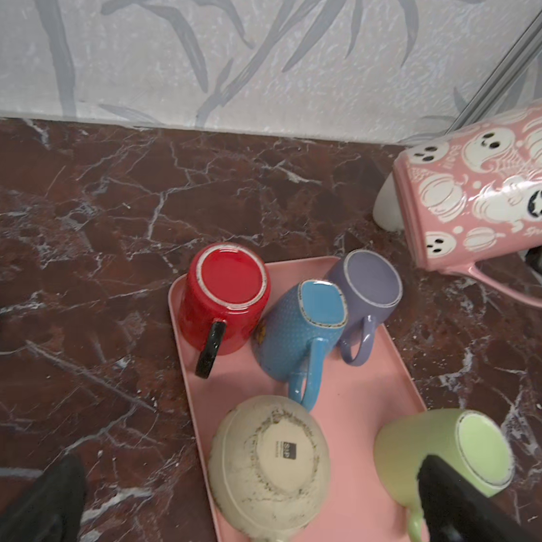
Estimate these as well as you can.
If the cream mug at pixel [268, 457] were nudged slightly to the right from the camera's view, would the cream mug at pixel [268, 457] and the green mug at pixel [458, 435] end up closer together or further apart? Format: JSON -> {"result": "closer together"}
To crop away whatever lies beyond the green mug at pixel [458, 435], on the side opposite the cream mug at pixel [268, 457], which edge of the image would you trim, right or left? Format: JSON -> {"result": "right"}
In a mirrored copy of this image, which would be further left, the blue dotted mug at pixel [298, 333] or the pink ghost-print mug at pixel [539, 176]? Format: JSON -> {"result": "the pink ghost-print mug"}
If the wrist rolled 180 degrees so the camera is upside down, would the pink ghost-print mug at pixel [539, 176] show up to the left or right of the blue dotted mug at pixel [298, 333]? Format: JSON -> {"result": "left"}
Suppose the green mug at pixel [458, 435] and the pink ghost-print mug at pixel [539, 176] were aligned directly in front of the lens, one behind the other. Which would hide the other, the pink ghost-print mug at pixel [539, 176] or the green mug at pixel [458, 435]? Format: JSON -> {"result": "the pink ghost-print mug"}
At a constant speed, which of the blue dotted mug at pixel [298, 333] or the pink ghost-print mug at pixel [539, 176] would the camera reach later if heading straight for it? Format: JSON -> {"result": "the blue dotted mug"}
